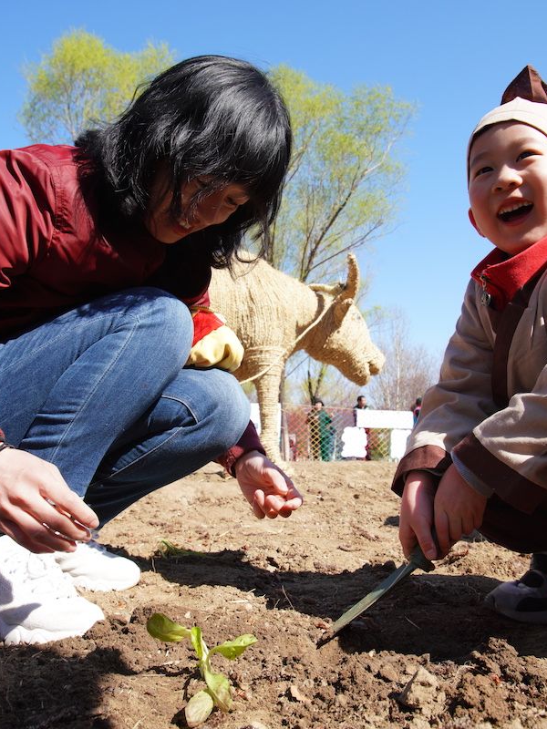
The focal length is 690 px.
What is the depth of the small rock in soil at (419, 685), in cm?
123.6
